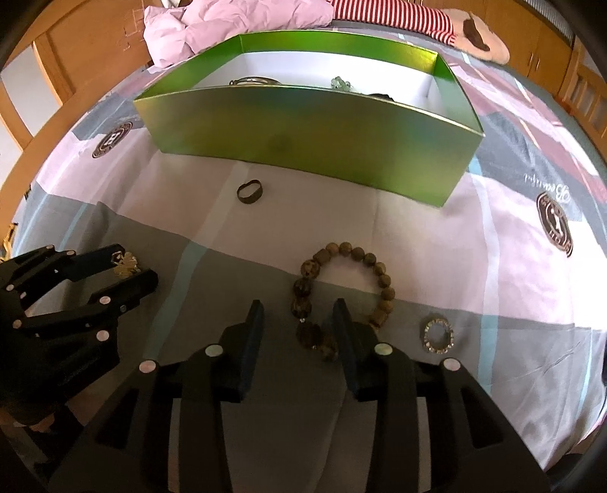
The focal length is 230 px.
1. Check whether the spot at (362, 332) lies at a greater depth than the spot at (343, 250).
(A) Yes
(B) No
B
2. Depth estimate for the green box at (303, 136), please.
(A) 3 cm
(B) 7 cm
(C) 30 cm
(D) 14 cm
D
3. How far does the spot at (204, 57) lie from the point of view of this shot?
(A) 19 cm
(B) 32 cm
A
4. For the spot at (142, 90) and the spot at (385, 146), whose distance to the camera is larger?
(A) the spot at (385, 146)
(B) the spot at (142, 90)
B
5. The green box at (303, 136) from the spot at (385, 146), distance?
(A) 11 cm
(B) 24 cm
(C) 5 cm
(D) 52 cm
C
